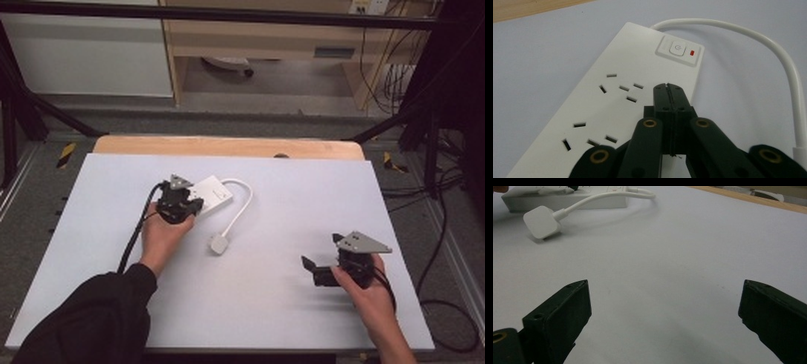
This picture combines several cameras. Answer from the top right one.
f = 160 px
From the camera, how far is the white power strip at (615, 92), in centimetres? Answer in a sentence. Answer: The white power strip at (615, 92) appears at a camera distance of 12.0 cm.
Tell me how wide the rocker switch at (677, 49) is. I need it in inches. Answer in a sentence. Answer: A gripper closing on the rocker switch at (677, 49) needs an opening of about 0.5 in.
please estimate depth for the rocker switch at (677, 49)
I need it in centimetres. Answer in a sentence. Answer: Along the camera's viewing axis, the rocker switch at (677, 49) is 14.6 cm out.
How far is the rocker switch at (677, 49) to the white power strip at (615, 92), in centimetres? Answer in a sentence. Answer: The estimated distance from the white power strip at (615, 92) to the rocker switch at (677, 49) is 6.8 cm.
